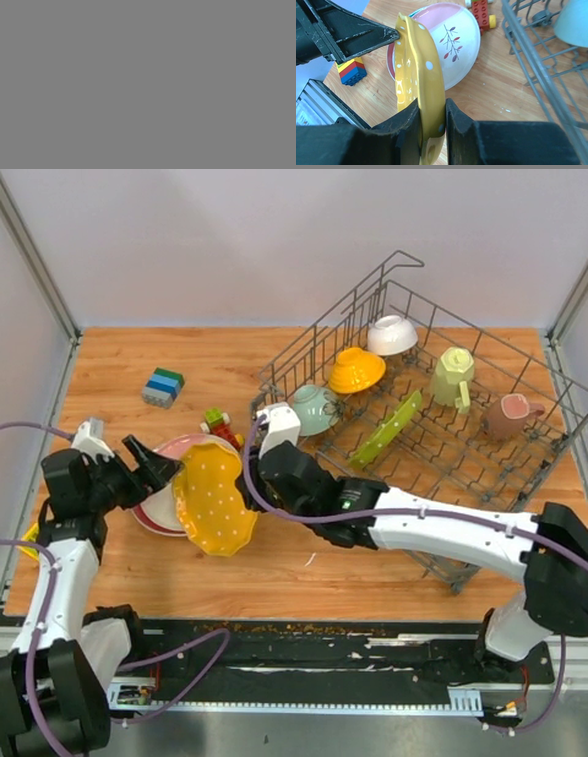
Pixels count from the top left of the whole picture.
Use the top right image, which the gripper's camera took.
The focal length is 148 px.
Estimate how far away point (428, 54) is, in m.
0.134
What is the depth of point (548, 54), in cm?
28.3
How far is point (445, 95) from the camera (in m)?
0.335
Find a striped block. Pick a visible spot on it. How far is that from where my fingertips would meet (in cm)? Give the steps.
Where the fingertips would meet: pixel (434, 99), depth ~ 14.9 cm
Striped block: pixel (351, 70), depth ~ 40.5 cm
Ahead = object depth - fingertip depth = 40.5 - 14.9 = 25.6 cm
Right of the fingertips ~ -24.0 cm
Down from the fingertips ~ -4.8 cm
Distance = sqrt(ahead**2 + right**2 + down**2) = sqrt(25.6**2 + (-24.0)**2 + (-4.8)**2) = 35.4 cm
